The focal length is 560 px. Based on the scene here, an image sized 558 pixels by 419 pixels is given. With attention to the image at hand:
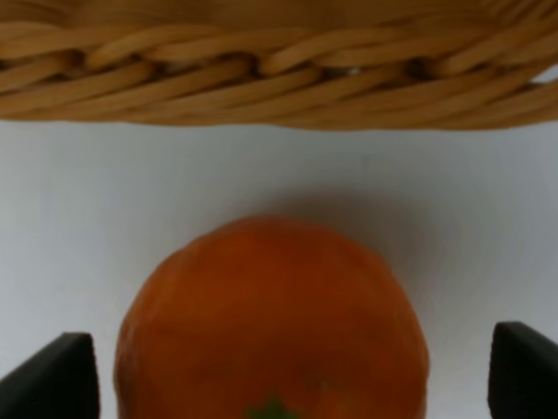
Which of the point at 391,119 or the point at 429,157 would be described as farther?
the point at 429,157

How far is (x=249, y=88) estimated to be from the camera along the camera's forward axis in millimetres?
97

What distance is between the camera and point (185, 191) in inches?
6.41

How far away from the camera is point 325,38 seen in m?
0.098

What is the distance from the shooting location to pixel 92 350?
0.389 ft

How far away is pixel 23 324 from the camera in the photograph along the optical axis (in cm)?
16.8

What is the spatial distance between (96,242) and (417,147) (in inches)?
3.82

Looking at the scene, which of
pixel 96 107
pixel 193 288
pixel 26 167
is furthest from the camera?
pixel 26 167

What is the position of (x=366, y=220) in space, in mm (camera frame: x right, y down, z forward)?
(26, 3, 164)

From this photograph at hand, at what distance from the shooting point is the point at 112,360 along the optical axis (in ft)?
0.557

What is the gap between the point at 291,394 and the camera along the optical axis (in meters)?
0.108

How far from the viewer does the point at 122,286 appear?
0.546ft

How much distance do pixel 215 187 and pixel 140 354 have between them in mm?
60

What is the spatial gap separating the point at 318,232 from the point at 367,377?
1.46 inches

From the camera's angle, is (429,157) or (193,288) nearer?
(193,288)

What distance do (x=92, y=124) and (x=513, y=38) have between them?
112 millimetres

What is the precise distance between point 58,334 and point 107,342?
0.048 feet

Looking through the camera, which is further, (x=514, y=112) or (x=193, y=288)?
(x=193, y=288)

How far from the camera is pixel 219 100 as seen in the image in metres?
0.097

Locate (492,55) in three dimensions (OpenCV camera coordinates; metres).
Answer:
(0.038, -0.027, 0.100)

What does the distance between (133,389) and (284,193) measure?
7.1 cm

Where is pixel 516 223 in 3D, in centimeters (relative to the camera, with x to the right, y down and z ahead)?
(6.9, 0.4, 16.4)

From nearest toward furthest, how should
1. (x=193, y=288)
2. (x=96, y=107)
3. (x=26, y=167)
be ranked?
(x=96, y=107), (x=193, y=288), (x=26, y=167)
